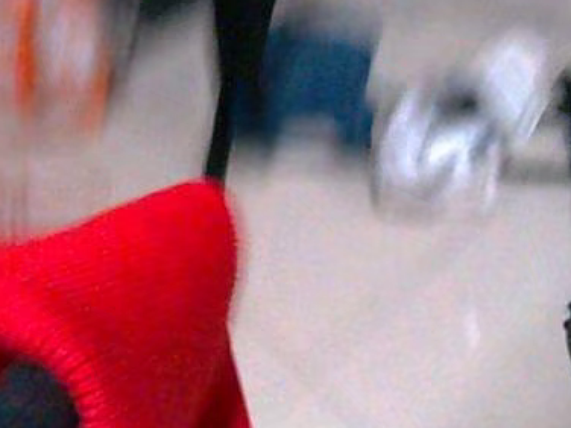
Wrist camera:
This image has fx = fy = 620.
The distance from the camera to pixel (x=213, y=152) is 110 centimeters.
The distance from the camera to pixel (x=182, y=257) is 10 centimeters.
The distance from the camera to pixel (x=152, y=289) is 9 centimeters.
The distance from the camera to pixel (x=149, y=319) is 8 centimeters.
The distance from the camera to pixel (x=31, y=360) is 7 centimeters.
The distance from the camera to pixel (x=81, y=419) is 7 centimeters.
